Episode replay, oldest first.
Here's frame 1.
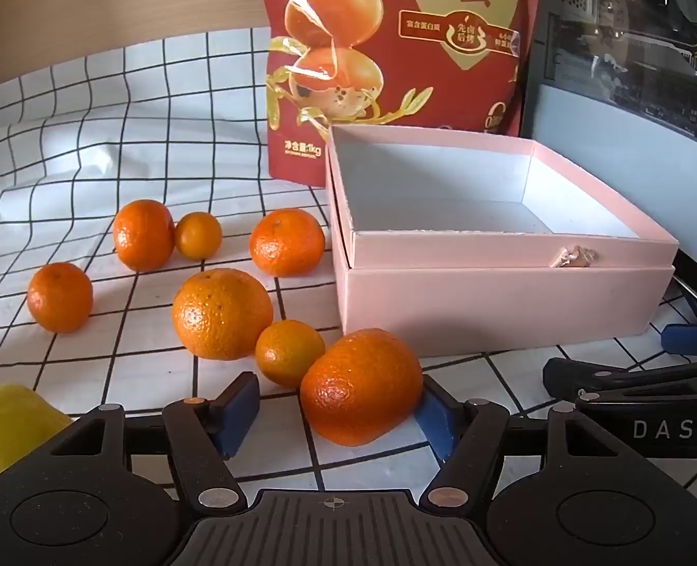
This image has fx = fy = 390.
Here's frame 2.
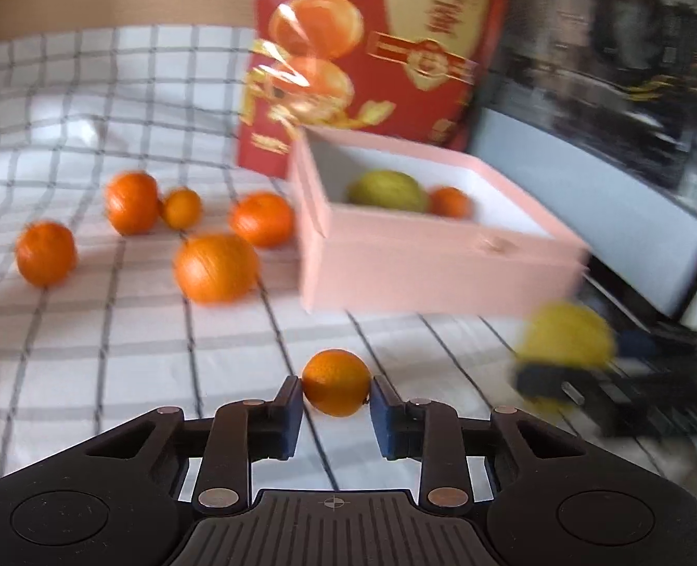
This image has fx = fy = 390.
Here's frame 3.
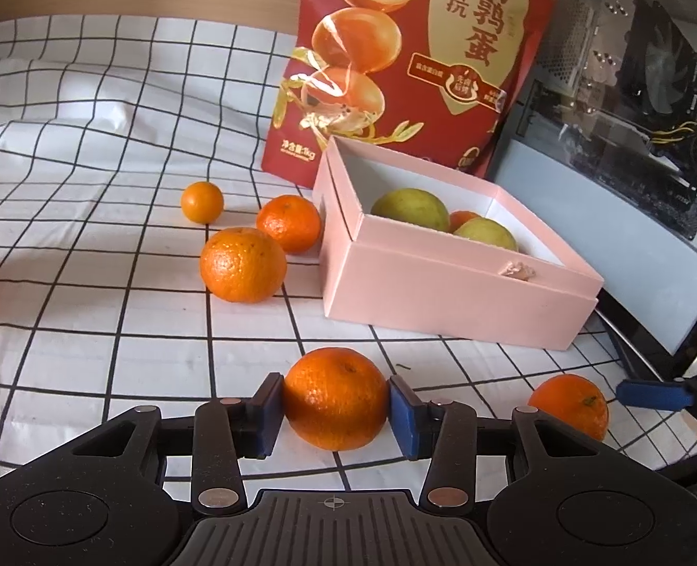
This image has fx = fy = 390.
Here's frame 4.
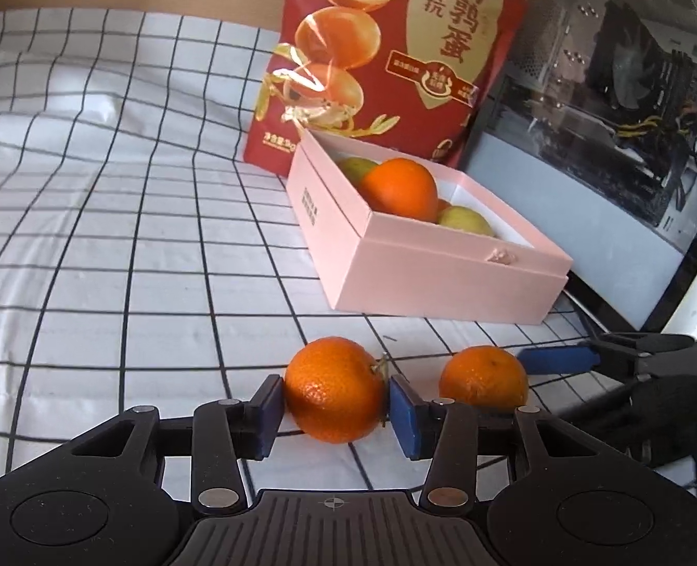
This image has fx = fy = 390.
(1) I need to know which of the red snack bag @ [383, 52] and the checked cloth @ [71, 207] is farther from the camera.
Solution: red snack bag
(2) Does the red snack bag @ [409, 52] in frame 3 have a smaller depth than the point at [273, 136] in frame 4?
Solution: Yes.
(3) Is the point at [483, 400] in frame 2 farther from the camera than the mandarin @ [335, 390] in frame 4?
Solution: Yes.
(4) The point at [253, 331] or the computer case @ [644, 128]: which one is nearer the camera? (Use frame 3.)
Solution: point at [253, 331]
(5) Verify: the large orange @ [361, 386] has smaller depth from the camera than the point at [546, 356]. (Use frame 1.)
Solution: Yes.
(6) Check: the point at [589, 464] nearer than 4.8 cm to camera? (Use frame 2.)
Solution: No.
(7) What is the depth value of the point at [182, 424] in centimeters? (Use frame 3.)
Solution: 8.7
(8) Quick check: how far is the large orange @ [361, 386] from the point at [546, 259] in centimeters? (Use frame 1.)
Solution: 10.6
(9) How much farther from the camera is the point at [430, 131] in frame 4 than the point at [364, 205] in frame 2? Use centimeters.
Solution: 12.2
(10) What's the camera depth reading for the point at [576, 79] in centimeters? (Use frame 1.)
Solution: 34.8
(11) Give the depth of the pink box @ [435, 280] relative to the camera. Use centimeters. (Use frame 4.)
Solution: 25.3
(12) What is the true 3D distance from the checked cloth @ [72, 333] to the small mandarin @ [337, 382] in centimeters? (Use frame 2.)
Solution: 15.0
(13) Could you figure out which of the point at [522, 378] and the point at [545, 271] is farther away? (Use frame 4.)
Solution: point at [545, 271]
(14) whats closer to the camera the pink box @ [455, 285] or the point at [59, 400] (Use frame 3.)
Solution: point at [59, 400]
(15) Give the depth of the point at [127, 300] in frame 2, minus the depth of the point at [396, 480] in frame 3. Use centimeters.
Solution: 5.5
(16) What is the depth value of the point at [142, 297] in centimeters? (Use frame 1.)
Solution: 21.9
